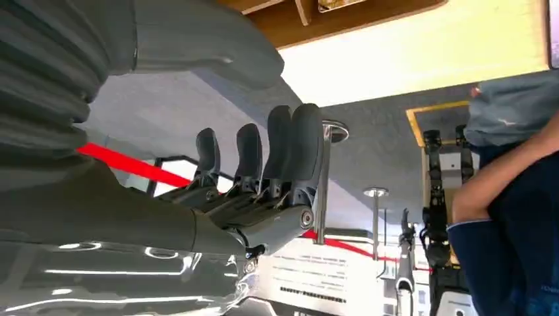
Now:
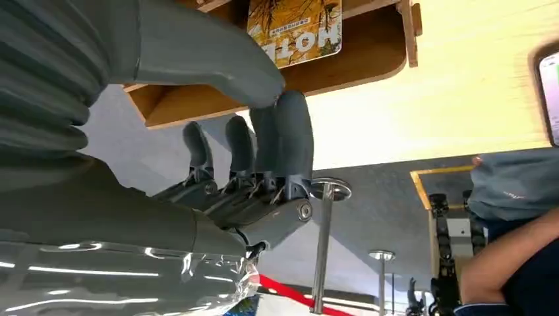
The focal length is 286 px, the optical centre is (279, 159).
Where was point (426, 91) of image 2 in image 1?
[442, 23]
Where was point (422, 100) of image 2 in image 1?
[438, 31]
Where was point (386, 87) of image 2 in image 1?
[407, 20]
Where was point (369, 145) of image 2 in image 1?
[384, 78]
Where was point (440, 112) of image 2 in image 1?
[453, 43]
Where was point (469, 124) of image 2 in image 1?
[478, 52]
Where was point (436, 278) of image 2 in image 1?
[427, 207]
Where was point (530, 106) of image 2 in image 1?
[535, 32]
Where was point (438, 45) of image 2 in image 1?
out of view
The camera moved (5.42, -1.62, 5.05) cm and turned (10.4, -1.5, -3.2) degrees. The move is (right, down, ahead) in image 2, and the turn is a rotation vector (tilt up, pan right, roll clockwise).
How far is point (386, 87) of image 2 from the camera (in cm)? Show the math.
In image 1: (407, 20)
Lens distortion: small
Corrected for the turn = (407, 20) rotated by (-10.4, 1.5, 3.2) degrees = (413, 85)
Disparity in x = 413 − 386 = 27 px
Pixels from centre = 413 − 279 = 134 px
Depth = (focal length × move right − pixels from centre × move ahead) / disparity = (286 × 5.42 − 134 × 5.05) / 27 = (1550.12 − 676.7) / 27 = 873.42 / 27 = 32.3 cm
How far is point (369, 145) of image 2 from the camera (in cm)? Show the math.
In image 1: (384, 78)
Lens distortion: small
Corrected for the turn = (384, 78) rotated by (-10.4, 1.5, 3.2) degrees = (392, 137)
Disparity in x = 392 − 369 = 23 px
Pixels from centre = 392 − 279 = 113 px
Depth = (focal length × move right − pixels from centre × move ahead) / disparity = (286 × 5.42 − 113 × 5.05) / 23 = (1550.12 − 570.65) / 23 = 979.47 / 23 = 42.6 cm
